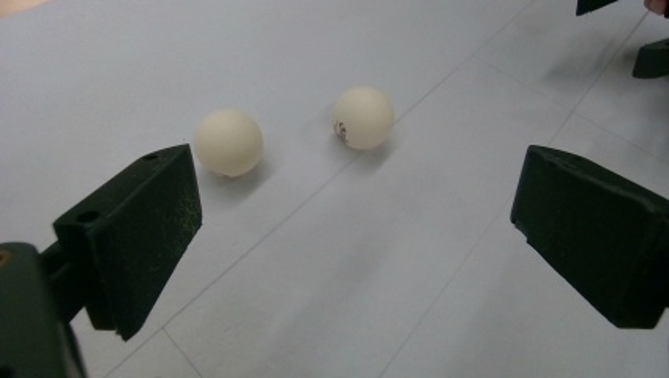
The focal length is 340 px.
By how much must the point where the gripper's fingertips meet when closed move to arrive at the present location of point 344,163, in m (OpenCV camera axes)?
(0.002, -0.013, 0.118)

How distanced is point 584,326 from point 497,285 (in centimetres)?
4.8

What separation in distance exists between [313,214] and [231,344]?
0.081 metres

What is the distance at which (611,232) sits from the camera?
2.63 inches

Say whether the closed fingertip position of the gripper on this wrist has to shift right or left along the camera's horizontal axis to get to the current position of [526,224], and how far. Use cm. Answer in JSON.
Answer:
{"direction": "right", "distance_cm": 4.6}

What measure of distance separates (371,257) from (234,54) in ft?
0.648

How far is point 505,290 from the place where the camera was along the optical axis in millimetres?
189

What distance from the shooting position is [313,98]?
255 mm

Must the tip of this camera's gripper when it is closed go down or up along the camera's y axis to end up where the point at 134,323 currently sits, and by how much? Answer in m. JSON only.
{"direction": "down", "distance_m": 0.032}

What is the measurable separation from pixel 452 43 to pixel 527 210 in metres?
0.263

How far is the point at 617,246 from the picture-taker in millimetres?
66

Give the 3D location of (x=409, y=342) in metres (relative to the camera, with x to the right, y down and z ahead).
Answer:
(0.038, 0.077, 0.170)

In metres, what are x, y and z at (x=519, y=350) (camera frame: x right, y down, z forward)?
(0.095, 0.082, 0.173)

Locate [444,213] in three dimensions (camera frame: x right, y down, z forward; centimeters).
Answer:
(6.8, 1.5, 21.2)

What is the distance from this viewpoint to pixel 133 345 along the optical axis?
0.520ft

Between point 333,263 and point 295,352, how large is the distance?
4.8cm

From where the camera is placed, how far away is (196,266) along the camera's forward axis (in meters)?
0.181

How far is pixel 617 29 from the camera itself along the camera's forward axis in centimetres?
33.6

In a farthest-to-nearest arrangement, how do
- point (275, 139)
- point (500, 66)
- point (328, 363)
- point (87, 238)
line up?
point (500, 66) > point (275, 139) > point (328, 363) > point (87, 238)

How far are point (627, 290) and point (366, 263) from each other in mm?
133

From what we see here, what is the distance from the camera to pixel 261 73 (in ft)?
0.870

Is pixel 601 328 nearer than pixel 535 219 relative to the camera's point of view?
No

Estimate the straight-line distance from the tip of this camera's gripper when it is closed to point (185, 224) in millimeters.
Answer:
49

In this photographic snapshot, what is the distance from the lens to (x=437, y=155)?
0.236m

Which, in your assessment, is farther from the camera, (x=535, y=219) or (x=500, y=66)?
(x=500, y=66)

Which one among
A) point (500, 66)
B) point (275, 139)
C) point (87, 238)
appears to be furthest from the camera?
point (500, 66)
